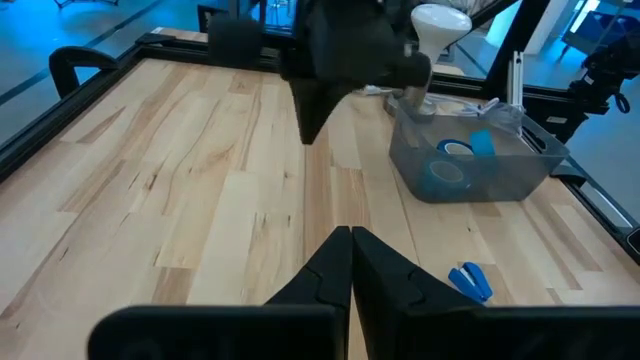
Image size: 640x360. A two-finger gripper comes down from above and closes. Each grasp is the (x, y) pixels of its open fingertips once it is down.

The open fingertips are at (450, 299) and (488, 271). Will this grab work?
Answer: Yes

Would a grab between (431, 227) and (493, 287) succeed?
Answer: No

